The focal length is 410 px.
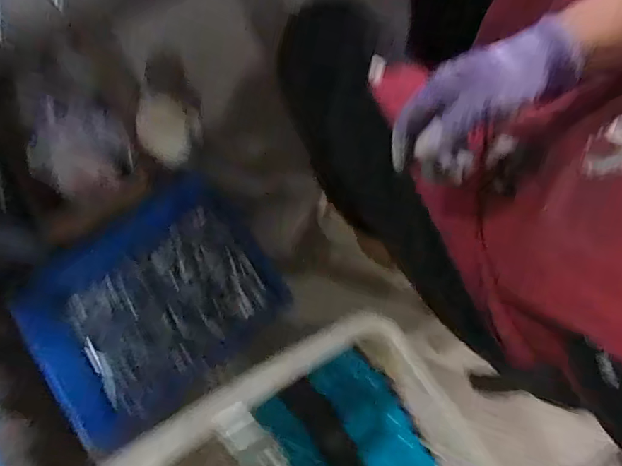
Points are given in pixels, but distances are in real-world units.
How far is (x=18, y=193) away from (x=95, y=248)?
0.532ft

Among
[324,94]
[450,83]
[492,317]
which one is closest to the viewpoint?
[450,83]

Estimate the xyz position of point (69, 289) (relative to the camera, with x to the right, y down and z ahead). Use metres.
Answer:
(-0.454, 0.105, 0.743)

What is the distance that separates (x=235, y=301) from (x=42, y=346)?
34.9 centimetres

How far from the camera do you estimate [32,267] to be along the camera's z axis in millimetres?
720

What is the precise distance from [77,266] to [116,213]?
4.82 inches

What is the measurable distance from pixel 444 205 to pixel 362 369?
15.75 inches

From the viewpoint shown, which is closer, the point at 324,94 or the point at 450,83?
the point at 450,83

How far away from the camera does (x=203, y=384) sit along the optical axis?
0.755 meters

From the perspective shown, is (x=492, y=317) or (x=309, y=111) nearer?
(x=492, y=317)

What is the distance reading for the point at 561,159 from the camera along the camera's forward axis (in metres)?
0.333

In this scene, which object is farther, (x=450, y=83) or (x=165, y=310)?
(x=165, y=310)

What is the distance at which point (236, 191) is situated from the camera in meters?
0.809

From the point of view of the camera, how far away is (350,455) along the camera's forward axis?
74.8cm

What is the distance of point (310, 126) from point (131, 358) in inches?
21.38

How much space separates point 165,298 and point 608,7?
752mm

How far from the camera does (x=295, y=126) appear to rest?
55.5 centimetres

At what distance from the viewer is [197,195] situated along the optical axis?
2.611 ft

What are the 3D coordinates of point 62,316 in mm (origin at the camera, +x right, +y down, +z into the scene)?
(-460, 155, 731)

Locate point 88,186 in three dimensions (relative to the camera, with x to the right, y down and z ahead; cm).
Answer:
(-41.8, -8.7, 74.5)

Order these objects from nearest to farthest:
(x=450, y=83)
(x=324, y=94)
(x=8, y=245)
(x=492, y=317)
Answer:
(x=450, y=83) → (x=492, y=317) → (x=324, y=94) → (x=8, y=245)

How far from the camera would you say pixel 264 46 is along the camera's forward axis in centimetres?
92.2

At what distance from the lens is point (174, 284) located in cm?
79.1
